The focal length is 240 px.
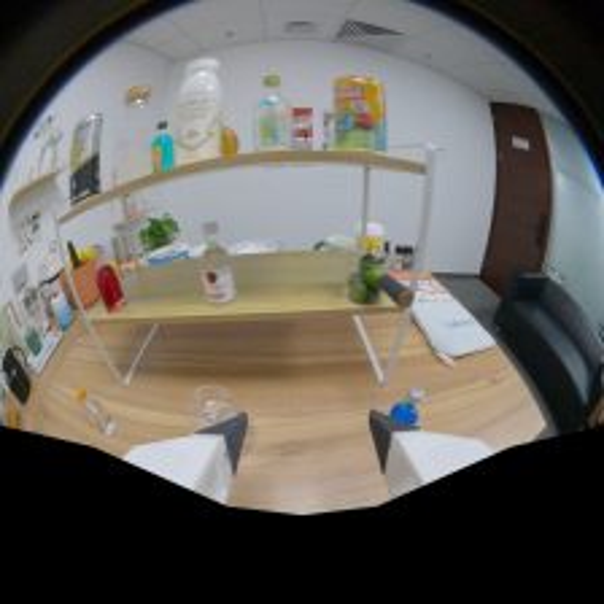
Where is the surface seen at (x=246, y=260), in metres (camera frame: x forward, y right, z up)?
(0.403, -0.098, 0.077)

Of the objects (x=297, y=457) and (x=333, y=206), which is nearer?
(x=297, y=457)

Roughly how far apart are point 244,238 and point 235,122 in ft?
3.565

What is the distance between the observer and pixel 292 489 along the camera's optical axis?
22.1 cm

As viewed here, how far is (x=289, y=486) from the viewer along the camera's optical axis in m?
0.224

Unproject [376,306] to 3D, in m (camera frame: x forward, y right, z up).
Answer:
(0.273, 0.089, -0.003)

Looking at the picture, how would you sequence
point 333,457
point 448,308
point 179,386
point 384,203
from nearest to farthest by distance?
point 333,457 → point 179,386 → point 448,308 → point 384,203

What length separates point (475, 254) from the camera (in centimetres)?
228.8

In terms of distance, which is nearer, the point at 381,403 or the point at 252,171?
the point at 381,403

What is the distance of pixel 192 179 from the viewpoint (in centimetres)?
168.9

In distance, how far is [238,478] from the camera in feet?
0.752

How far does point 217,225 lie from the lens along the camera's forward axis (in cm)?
23.8

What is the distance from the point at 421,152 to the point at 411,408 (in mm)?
2331

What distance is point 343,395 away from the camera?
350 mm

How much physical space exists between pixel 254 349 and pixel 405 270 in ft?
1.885

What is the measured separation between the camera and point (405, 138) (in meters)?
1.598

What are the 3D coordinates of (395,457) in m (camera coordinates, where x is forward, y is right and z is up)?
(0.082, 0.041, -0.068)

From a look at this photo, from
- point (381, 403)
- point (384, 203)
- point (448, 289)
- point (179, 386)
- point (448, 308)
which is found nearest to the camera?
point (381, 403)

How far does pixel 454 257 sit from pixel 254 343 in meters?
2.691

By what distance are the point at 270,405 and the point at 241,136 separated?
2.016m

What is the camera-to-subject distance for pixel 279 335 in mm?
477

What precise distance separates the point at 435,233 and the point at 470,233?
55.8cm

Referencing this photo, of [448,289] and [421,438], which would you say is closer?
[421,438]
